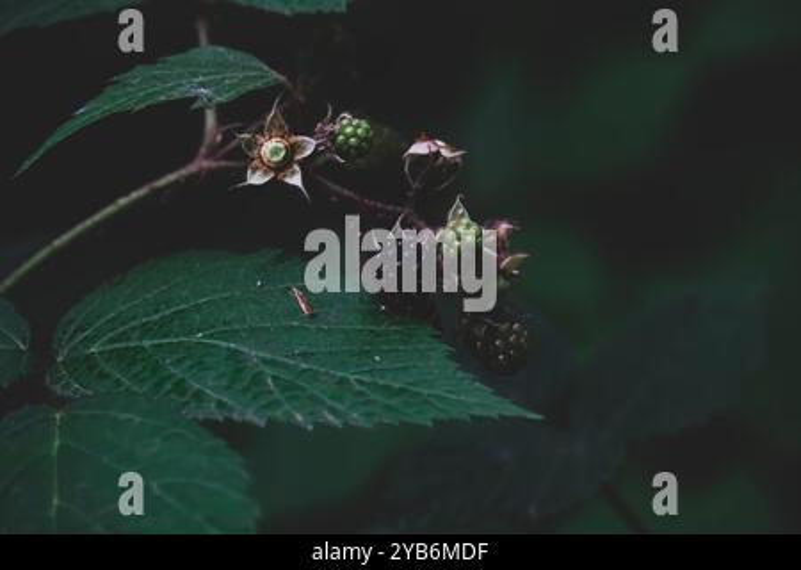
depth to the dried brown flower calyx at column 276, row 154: 26.3 centimeters
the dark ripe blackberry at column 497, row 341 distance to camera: 25.7 centimeters
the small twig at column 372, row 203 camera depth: 26.3 centimeters
